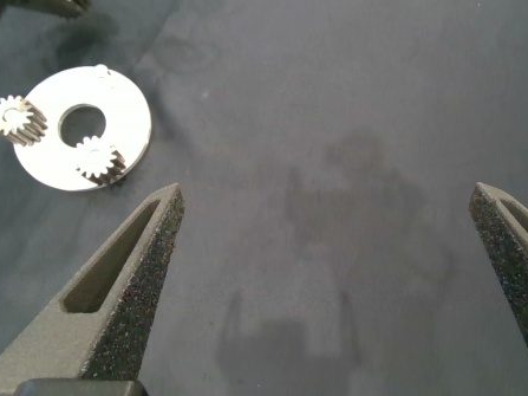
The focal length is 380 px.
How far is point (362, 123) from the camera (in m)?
0.410
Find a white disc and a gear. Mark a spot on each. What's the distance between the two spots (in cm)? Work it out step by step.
White disc: at (88, 86), depth ≈ 39.8 cm
Gear: at (17, 119), depth ≈ 36.3 cm
Gap across the image ≈ 6.5 cm
Depth gap = 39.8 - 36.3 = 3.5 cm
Straight-line distance = √(gap across the image² + depth gap²) = √(6.5² + 3.5²) = 7.4 cm
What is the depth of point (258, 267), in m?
0.371
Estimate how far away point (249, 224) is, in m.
0.381
